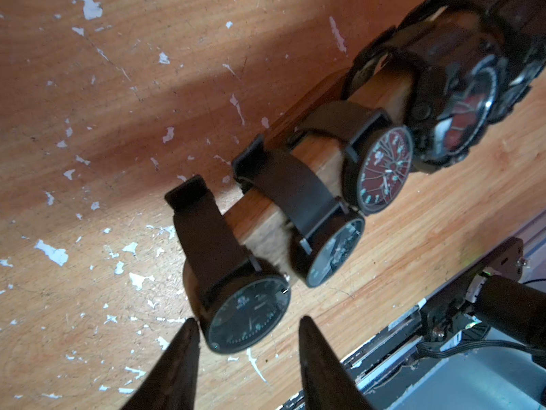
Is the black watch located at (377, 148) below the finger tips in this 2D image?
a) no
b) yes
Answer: a
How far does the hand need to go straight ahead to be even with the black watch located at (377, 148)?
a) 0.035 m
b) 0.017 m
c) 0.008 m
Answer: a
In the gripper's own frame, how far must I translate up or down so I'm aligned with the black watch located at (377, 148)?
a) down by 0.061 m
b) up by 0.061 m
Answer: b
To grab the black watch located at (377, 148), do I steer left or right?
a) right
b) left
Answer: a
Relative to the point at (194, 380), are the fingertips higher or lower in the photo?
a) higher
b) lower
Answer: a
